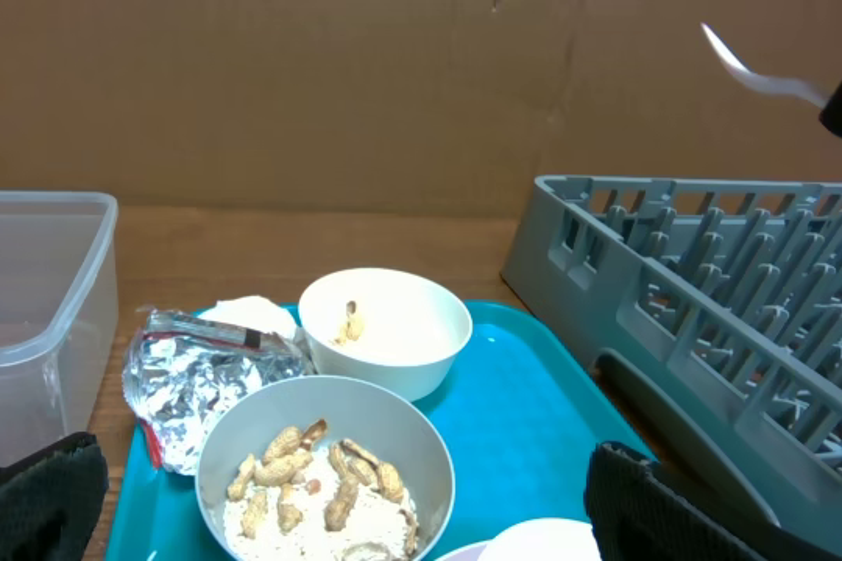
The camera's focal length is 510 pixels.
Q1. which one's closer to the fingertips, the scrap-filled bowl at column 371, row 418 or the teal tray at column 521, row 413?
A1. The scrap-filled bowl

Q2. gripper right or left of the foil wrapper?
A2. Right

